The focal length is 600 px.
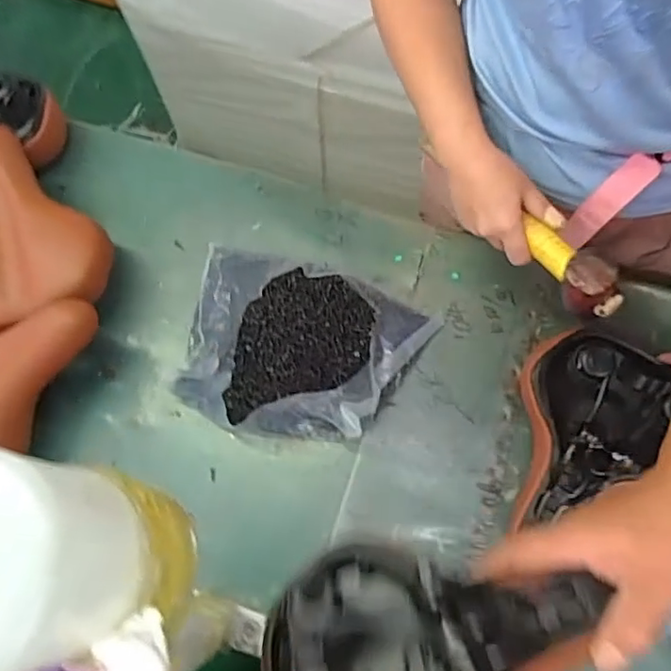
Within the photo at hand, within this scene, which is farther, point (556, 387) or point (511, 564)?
point (556, 387)

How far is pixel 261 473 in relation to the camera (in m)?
0.682

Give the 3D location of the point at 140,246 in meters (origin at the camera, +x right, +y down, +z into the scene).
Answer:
(-0.247, -0.113, 0.761)

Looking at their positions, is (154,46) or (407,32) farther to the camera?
(154,46)

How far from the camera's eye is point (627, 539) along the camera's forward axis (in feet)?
1.250

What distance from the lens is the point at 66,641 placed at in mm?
271

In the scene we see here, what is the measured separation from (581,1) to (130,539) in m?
0.460

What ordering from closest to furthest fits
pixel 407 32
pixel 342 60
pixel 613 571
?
pixel 613 571, pixel 407 32, pixel 342 60

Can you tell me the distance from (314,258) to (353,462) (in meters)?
0.253

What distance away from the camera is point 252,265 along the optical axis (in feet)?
2.417

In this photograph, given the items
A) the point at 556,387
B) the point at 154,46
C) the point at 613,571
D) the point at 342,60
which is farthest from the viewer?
the point at 154,46

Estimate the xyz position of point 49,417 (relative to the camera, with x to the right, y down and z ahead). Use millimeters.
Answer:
(-345, 98, 725)

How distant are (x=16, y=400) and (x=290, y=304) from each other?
31.1cm

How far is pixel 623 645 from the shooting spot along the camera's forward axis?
1.163 feet

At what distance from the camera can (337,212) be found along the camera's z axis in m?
0.765

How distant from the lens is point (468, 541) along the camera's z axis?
63.9 cm

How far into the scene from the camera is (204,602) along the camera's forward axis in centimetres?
57.3

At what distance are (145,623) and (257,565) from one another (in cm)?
40.3

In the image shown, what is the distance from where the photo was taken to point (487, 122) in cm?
61.8

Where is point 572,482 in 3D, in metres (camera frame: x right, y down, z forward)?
(0.243, 0.150, 0.615)

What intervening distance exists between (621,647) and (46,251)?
66.3 centimetres

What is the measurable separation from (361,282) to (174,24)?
738 mm

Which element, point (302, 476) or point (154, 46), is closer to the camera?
point (302, 476)
